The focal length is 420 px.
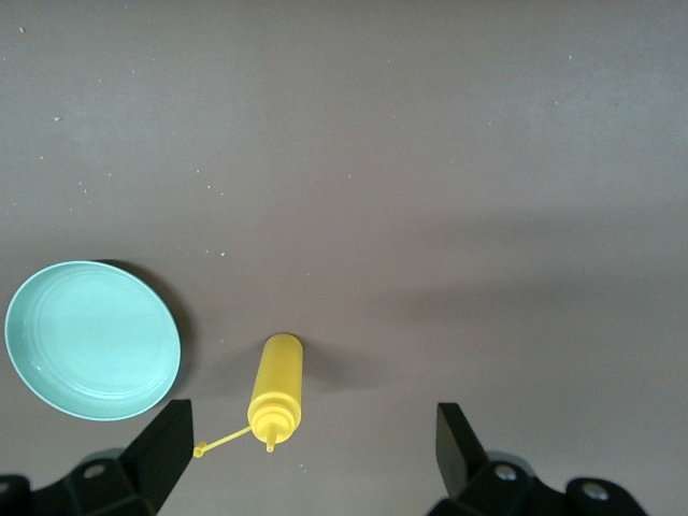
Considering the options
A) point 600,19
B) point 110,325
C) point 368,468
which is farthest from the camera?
point 368,468

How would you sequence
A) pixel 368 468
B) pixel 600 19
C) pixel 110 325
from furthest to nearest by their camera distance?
1. pixel 368 468
2. pixel 110 325
3. pixel 600 19

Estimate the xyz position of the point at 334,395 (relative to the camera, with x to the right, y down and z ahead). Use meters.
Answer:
(-0.015, 0.168, 0.517)

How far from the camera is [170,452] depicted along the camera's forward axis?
0.13 m

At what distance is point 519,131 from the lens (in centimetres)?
44.4

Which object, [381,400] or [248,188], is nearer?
[248,188]

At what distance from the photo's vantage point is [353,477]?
54.8cm

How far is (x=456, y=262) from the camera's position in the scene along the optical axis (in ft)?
1.56

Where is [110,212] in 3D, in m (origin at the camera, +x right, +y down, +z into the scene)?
(-0.266, -0.053, 0.465)

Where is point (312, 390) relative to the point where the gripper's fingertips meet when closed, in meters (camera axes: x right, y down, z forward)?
(-0.032, 0.103, 0.352)

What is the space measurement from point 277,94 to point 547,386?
0.47 meters

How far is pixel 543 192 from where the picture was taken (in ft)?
1.50

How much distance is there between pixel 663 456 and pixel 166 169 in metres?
0.71

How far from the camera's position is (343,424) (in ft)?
1.73

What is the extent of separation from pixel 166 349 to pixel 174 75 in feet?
1.01

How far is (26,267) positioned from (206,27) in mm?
342

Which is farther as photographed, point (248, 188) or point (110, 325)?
point (110, 325)

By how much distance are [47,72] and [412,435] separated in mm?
587

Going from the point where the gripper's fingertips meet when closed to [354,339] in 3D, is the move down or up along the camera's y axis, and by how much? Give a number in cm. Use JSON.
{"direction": "down", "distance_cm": 3.5}

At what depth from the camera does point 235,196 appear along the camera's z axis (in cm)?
46.0

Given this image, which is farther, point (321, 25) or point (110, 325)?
point (110, 325)

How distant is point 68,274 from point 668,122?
68.3cm

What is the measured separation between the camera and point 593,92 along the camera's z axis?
1.427ft

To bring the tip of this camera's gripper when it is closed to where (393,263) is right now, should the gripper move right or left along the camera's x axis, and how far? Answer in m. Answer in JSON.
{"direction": "right", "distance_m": 0.065}

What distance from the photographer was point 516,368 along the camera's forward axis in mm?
508

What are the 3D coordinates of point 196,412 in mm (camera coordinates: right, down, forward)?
(-191, 193, 524)

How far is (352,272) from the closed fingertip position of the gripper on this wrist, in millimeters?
318
